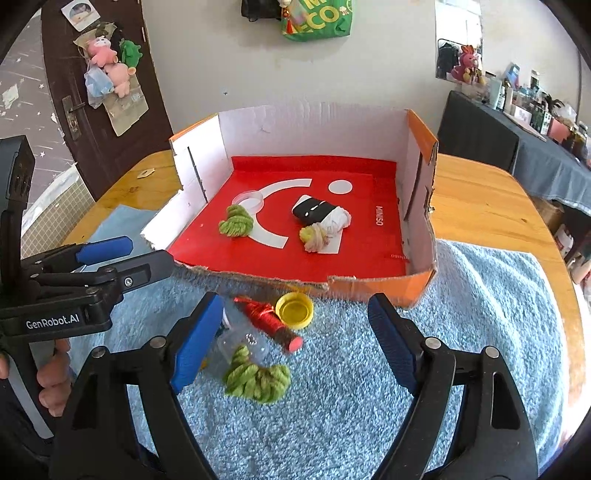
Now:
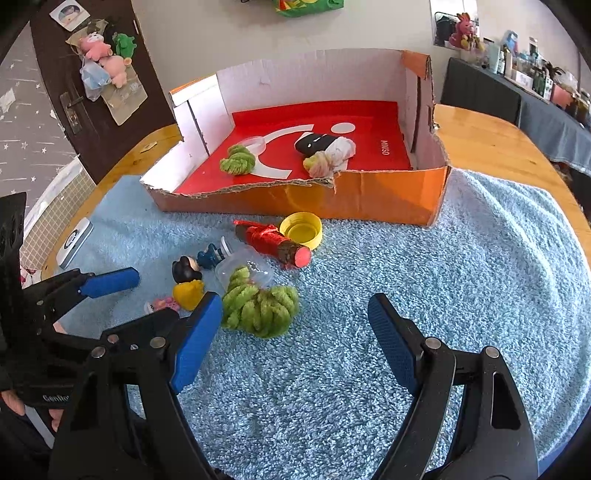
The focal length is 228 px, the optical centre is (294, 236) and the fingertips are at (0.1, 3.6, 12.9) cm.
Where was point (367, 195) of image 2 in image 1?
[356, 291]
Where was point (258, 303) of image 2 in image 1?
[259, 379]
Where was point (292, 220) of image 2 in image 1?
[287, 298]
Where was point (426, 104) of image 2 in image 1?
[424, 185]
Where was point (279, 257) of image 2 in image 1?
[275, 339]
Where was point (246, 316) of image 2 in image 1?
[248, 389]
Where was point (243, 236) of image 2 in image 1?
[241, 309]
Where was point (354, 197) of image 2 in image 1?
[345, 290]
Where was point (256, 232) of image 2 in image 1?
[254, 311]
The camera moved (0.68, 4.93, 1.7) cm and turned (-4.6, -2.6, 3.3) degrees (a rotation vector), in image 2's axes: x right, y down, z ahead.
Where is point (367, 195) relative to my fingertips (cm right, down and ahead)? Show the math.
In image 1: (356, 291)
Lens distortion: small
With the camera's turn undone = (356, 291) rotated by (4.6, 2.6, -3.3) degrees = (369, 269)
Parallax in y = 269 - 195 = 74 px
Pixels from centre = 269 - 236 = 33 px
Depth = (focal length * move down - pixels from centre * move ahead) / parallax = (228 * 4.93 - 33 * 1.7) / 74 = (1124.04 - 56.1) / 74 = 1067.94 / 74 = 14.4 cm
Right of the camera: about 4.8 cm
Down from the camera: about -2.6 cm
From the fingertips = (right, down, depth) - fingertips = (4.8, -2.6, 14.4) - (0.1, 3.6, 12.9) = (4.7, -6.2, 1.5) cm
Would the fingertips close on that exact spot? no
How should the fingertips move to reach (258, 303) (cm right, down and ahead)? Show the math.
In image 1: (259, 379)
Lens distortion: too large to triangulate
Depth by eye: about 11.8 cm
Right of the camera = (x - centre x) * depth / focal length = (258 - 294) * 11.8 / 228 = -1.9 cm
Down from the camera = (y - centre y) * depth / focal length = (303 - 236) * 11.8 / 228 = 3.5 cm
From the fingertips = (right, down, depth) - fingertips = (-1.9, 3.5, 11.8) - (0.1, 3.6, 12.9) = (-2.0, -0.1, -1.1) cm
Would the fingertips close on that exact spot? maybe
